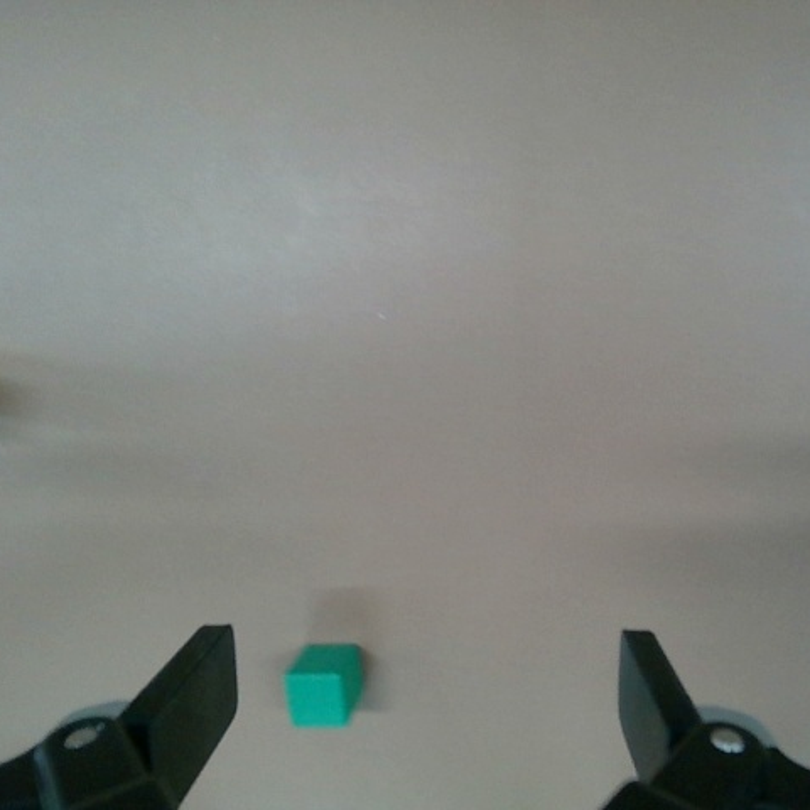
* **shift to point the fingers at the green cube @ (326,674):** 112 millimetres left / 203 millimetres down
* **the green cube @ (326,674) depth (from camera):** 539 millimetres
